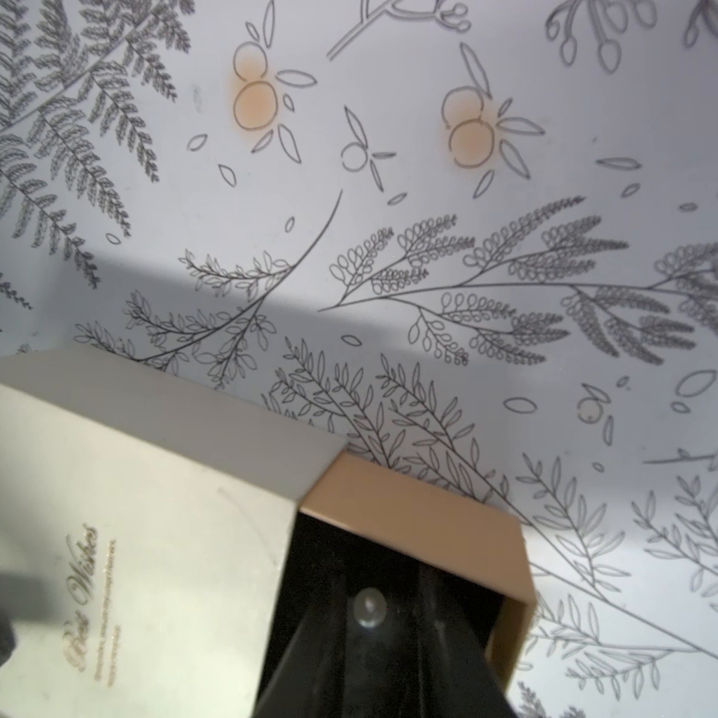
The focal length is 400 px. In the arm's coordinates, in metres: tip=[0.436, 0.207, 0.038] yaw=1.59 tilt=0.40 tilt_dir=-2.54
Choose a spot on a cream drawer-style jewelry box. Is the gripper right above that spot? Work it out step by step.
Cream drawer-style jewelry box: pixel (135, 487)
Where the gripper would land: (398, 537)
Gap right in the image ≈ -0.055 m
Gap up in the image ≈ 0.025 m
Image right, in the arm's axes = (cos(yaw), sin(yaw)) = (cos(1.59), sin(1.59)) = (-0.019, 1.000)
Image up, in the arm's axes = (-sin(yaw), cos(yaw)) = (-1.000, -0.019)
Move = gap right · image right + gap up · image up = -0.055 · (-0.019, 1.000) + 0.025 · (-1.000, -0.019) = (-0.024, -0.055) m
New position = tip + move = (0.436, 0.207) + (-0.024, -0.055) = (0.412, 0.152) m
Distance to move = √((-0.024)² + (-0.055)²) = 0.060 m
Lined up (within 0.02 m)? 0.060 ≥ 0.02, so no
